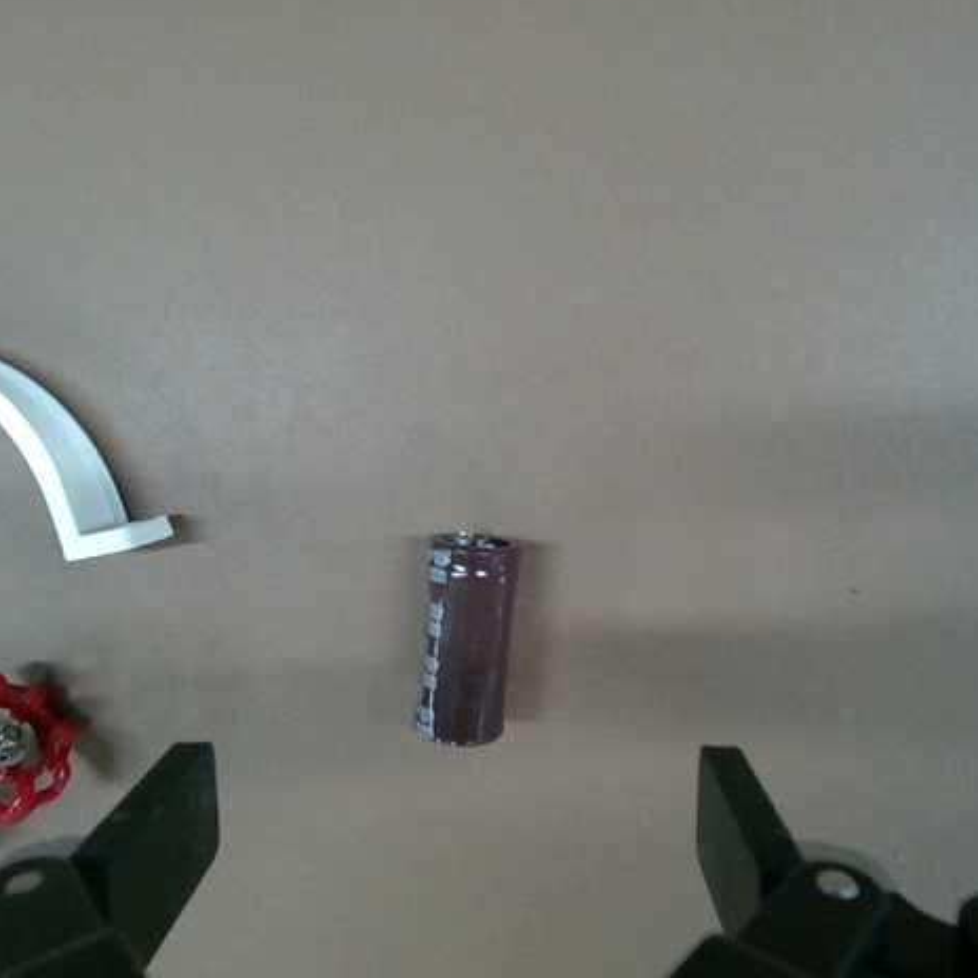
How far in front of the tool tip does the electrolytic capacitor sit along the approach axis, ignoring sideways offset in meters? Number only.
0.082
